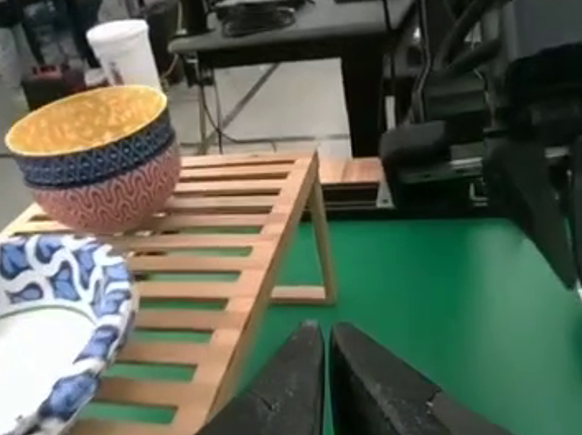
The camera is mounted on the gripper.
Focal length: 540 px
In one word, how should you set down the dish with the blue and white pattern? Gently
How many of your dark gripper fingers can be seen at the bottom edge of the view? Two fingers
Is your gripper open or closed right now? Closed, or very nearly
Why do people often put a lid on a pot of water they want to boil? The lid keeps heat in, so the water boils sooner.
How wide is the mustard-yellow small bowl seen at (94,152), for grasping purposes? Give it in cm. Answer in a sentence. I'd put it at 10.9cm.
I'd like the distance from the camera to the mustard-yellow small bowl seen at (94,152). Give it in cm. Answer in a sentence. Its depth is about 35.5cm.
